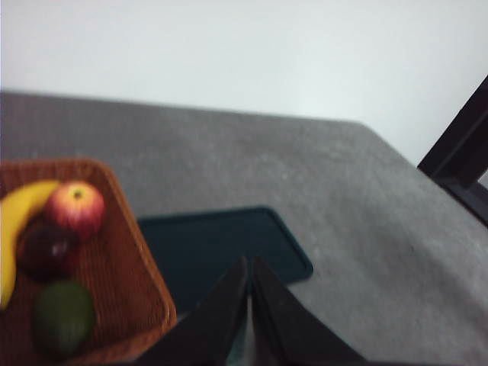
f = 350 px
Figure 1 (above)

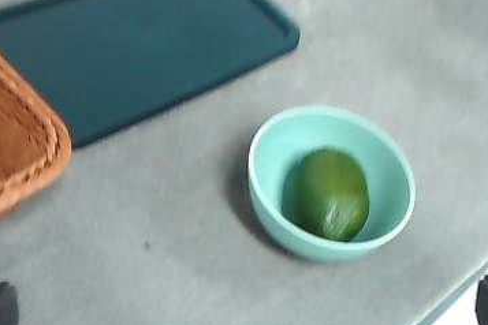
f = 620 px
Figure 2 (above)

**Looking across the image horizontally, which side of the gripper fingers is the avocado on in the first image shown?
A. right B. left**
B. left

